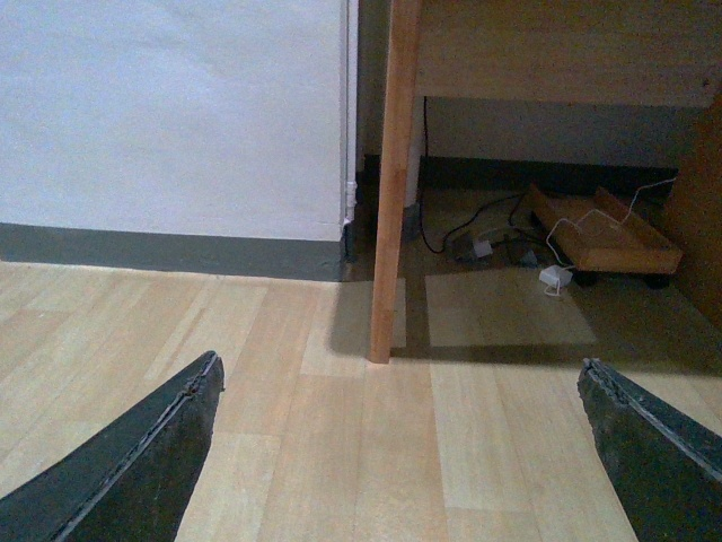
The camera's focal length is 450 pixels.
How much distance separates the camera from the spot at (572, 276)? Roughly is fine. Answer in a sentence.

The picture puts the spot at (572, 276) at a depth of 114 centimetres.

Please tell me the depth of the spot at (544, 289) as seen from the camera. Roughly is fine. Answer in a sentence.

The spot at (544, 289) sits 109 centimetres from the camera.

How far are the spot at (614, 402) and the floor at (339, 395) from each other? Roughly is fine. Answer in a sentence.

The spot at (614, 402) and the floor at (339, 395) sit about 73 centimetres from each other.

